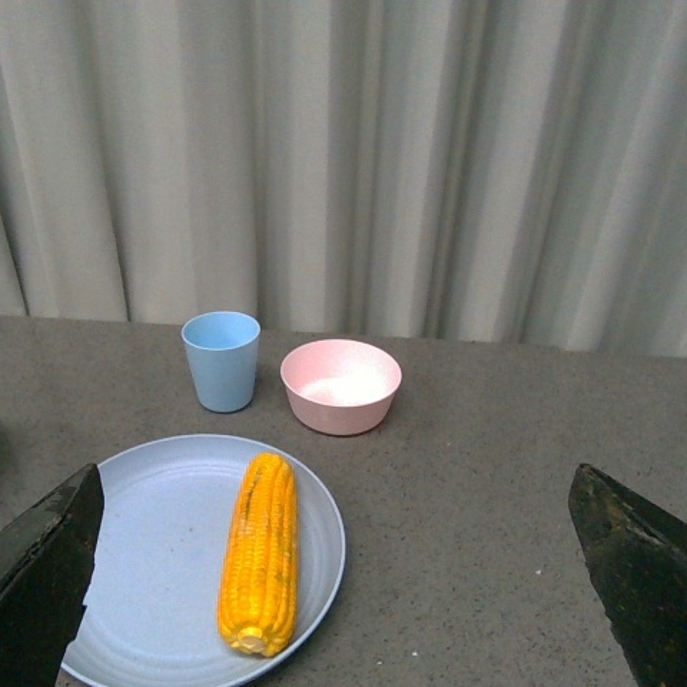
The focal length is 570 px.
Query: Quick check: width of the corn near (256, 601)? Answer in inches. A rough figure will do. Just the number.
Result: 2
